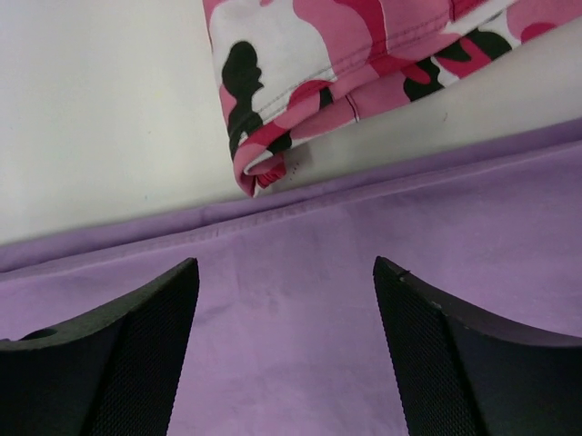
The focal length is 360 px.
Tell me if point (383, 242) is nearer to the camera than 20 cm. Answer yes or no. no
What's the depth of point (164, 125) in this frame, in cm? about 29.9 cm
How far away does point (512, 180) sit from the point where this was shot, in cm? about 21.0 cm
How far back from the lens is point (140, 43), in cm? about 30.5 cm
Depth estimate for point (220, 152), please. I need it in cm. about 28.1 cm
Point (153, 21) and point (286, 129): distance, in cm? about 19.0 cm
